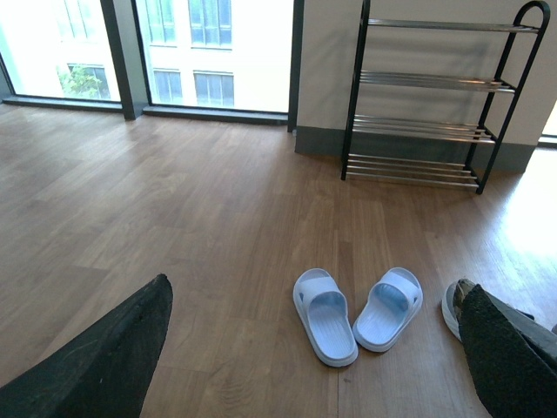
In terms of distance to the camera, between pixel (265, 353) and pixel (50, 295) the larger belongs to pixel (50, 295).
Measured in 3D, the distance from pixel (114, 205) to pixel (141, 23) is 1231mm.
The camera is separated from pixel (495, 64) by 1198mm.
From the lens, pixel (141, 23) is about 1826mm away.
